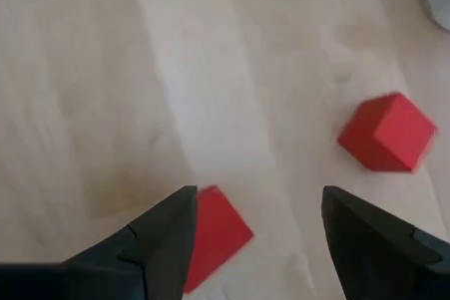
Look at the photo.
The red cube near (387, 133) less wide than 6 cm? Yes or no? Yes
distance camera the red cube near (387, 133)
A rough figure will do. Approximately 15 cm
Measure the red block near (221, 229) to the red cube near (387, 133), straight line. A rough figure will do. Approximately 9 cm
